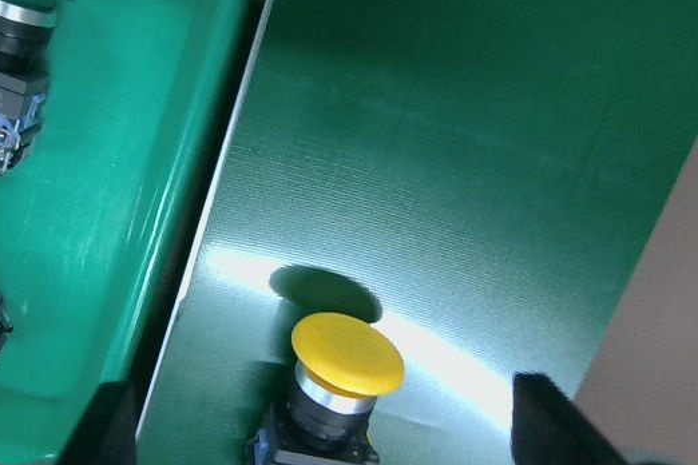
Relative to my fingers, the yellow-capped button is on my right.
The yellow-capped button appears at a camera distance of 20.6 centimeters.
